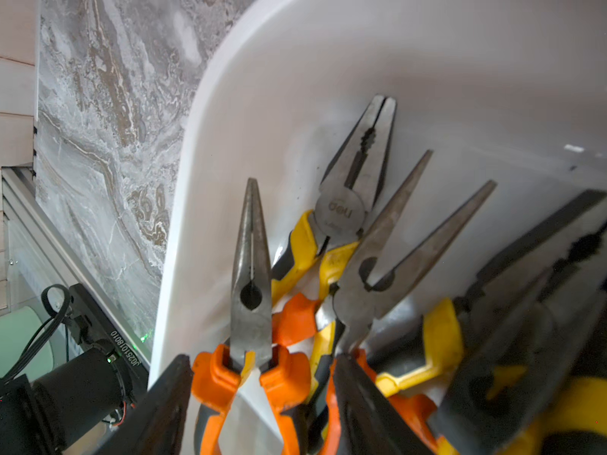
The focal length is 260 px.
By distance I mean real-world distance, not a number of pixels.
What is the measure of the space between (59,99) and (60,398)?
24.5 centimetres

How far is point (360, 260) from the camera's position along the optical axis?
0.332 ft

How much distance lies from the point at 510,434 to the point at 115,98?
0.270 metres

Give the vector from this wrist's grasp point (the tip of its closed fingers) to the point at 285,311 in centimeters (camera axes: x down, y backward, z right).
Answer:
(-1.5, -1.7, 0.5)

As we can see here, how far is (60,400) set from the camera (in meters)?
0.176

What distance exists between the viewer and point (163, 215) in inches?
7.10

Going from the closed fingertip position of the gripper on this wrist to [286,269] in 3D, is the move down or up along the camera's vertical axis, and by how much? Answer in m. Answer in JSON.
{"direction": "up", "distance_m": 0.031}

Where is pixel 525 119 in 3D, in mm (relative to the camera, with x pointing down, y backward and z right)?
(-33, -95, 71)

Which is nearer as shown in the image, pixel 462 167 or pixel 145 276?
pixel 462 167

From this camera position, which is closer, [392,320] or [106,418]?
[392,320]

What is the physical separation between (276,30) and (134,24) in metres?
0.165

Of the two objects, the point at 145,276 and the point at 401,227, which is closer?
the point at 401,227

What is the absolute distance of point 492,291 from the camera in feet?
0.318

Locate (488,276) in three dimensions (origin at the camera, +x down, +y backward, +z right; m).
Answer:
(0.016, -0.101, 0.064)

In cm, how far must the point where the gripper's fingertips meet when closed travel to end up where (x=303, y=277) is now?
4.2

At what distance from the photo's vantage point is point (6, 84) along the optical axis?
0.250 meters

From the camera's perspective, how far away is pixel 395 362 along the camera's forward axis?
0.380 feet

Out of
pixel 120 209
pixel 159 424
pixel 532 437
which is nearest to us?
pixel 159 424

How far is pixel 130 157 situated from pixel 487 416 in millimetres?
240

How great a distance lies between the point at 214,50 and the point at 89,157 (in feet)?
0.535

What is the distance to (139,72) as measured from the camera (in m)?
0.161

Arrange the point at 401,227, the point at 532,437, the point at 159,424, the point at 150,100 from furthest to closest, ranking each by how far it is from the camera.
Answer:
the point at 150,100 → the point at 401,227 → the point at 532,437 → the point at 159,424

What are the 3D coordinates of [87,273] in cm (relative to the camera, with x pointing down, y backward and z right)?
(4.9, -25.4, -24.4)

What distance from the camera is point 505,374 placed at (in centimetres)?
9.0

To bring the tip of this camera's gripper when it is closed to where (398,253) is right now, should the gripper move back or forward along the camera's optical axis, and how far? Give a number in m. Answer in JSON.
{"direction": "forward", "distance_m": 0.026}

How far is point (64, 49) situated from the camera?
189 millimetres

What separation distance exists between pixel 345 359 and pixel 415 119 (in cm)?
8.8
